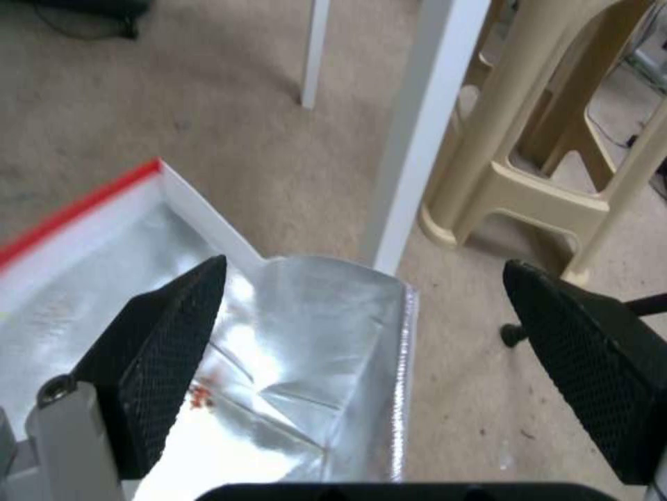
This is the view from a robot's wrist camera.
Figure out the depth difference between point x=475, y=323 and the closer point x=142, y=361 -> 18.6 inches
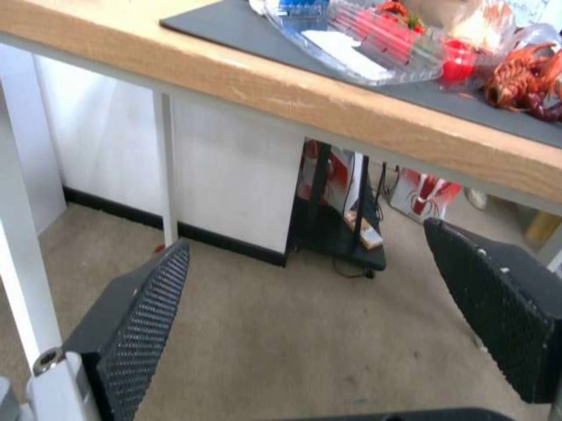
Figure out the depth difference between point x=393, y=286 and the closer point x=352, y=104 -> 38.9 inches
